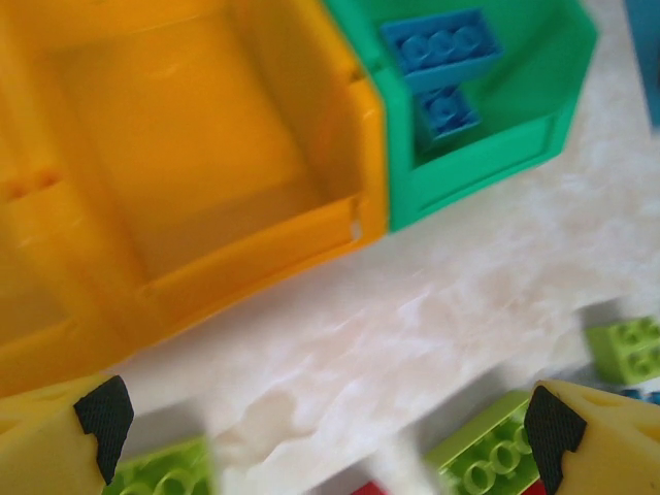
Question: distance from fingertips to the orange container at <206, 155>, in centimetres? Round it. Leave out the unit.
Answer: 16

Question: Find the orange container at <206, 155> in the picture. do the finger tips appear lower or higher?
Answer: lower

